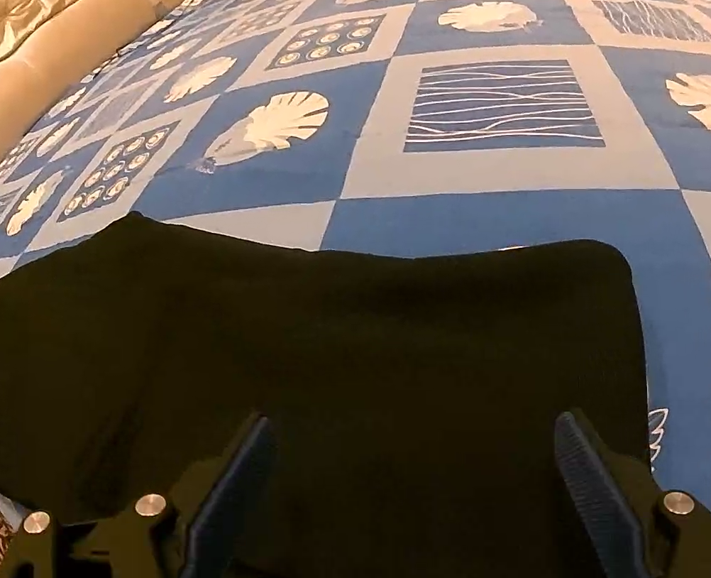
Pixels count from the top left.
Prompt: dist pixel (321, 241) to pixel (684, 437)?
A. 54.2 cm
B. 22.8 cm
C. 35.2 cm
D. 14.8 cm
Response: B. 22.8 cm

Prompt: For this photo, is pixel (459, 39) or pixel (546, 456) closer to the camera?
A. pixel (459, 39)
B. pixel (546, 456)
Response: B. pixel (546, 456)

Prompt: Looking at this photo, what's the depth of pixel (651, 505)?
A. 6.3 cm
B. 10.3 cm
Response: A. 6.3 cm

